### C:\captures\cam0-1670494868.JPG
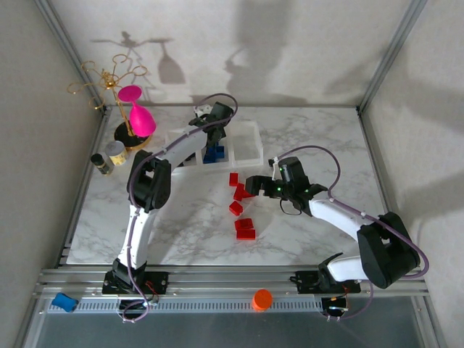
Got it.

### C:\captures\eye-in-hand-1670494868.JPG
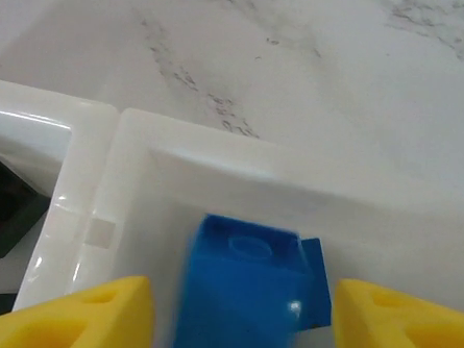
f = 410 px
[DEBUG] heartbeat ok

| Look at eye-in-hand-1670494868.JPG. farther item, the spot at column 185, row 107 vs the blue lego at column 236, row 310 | The spot at column 185, row 107 |
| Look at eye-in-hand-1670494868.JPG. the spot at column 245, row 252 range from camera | 12.1 cm |
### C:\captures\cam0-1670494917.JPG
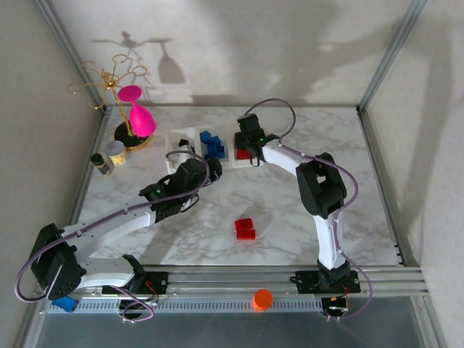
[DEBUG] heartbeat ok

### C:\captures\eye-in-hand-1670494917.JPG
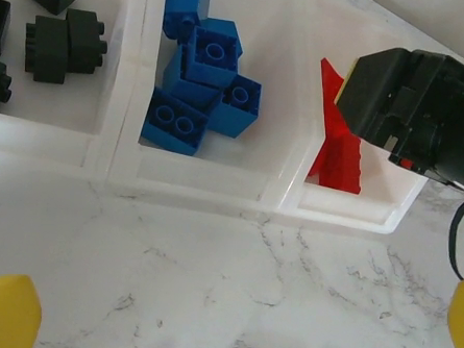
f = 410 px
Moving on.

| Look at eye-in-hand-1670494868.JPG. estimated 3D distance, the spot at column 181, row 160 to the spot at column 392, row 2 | 17.2 cm |
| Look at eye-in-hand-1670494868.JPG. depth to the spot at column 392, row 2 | 21.9 cm |
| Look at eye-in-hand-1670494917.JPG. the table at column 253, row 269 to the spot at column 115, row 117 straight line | 15.4 cm |
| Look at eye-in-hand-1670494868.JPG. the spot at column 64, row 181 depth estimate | 10.9 cm |
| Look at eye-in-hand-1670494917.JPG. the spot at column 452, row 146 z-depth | 22.2 cm |
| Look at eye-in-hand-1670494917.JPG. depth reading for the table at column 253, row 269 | 31.1 cm |
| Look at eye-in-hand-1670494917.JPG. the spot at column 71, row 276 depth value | 25.3 cm |
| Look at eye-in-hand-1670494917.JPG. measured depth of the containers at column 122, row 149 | 24.5 cm |
